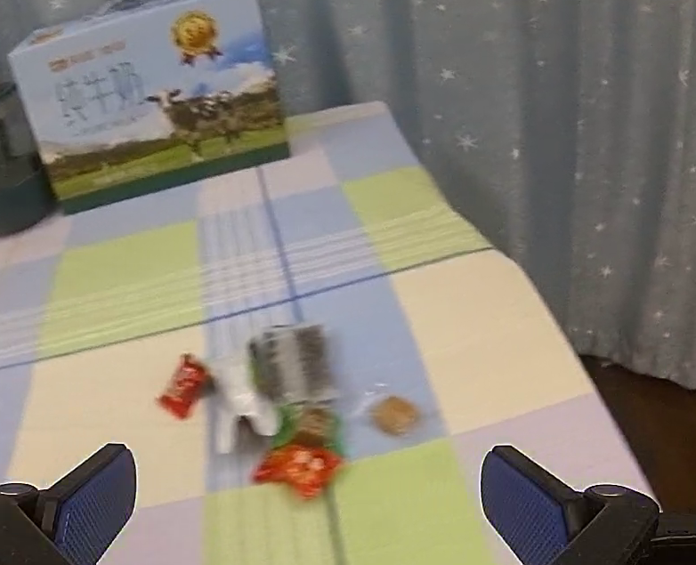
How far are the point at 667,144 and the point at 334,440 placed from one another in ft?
3.180

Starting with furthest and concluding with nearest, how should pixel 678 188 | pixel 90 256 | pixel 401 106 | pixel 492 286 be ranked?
pixel 678 188 → pixel 401 106 → pixel 90 256 → pixel 492 286

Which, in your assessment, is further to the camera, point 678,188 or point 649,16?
point 678,188

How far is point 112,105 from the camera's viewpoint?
2.216ft

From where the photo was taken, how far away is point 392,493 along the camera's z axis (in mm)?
363

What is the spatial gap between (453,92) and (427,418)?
67.1 cm

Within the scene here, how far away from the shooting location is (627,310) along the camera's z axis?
1318mm

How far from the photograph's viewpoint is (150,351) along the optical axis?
500 mm

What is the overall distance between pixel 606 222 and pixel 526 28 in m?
0.460

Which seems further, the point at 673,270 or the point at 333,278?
the point at 673,270

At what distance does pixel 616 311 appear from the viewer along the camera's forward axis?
1.326 m

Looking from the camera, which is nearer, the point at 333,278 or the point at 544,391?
the point at 544,391

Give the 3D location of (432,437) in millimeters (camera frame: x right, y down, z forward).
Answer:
(52, 93, 393)

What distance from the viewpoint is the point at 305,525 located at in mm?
353

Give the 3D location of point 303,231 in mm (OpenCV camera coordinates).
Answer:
(-41, -46, 607)

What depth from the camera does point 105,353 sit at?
50.5 cm

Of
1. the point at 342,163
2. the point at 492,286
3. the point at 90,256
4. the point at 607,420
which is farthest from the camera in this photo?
the point at 342,163

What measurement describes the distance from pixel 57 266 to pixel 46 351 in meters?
0.145

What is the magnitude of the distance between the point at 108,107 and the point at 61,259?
0.572 feet

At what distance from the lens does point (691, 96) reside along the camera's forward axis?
1007 mm

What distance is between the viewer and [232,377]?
431 mm

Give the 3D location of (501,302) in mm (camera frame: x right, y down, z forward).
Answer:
(114, 14, 487)

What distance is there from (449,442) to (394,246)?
0.222 m
